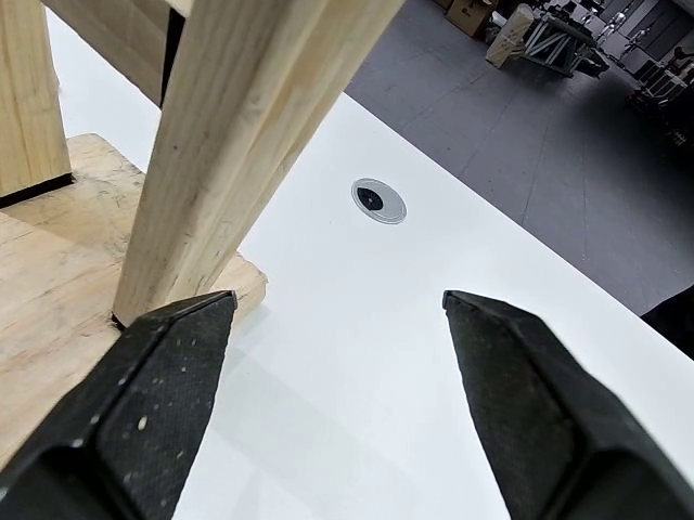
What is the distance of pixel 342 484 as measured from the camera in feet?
0.605

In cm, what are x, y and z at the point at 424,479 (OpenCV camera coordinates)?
(5.0, 12.1, 20.1)

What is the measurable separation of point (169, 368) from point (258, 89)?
6.1 centimetres

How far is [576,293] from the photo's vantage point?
37.2cm

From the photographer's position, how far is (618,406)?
2.14 inches

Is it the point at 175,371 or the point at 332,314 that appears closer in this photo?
the point at 175,371

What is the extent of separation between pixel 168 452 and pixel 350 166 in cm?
33.5

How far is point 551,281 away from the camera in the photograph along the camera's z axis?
37.2cm

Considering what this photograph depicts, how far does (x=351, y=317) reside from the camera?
9.81 inches

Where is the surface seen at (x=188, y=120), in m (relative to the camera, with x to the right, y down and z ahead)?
(-0.038, -0.040, 0.082)

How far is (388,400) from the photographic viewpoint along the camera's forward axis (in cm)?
22.2

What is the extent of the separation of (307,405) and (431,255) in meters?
0.197

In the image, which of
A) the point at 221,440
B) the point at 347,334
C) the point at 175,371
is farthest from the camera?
the point at 347,334

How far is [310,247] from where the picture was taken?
0.274 m

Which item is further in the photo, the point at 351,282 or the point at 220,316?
the point at 351,282

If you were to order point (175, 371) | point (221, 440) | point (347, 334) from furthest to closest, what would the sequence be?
point (347, 334), point (221, 440), point (175, 371)

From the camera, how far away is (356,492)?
185 mm

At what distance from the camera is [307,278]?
0.254m

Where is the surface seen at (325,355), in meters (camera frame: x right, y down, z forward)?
(-0.011, 0.051, 0.223)

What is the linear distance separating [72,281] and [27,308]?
21mm

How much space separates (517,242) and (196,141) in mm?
396

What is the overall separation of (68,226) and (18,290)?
0.144 ft

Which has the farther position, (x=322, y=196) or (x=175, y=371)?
(x=322, y=196)
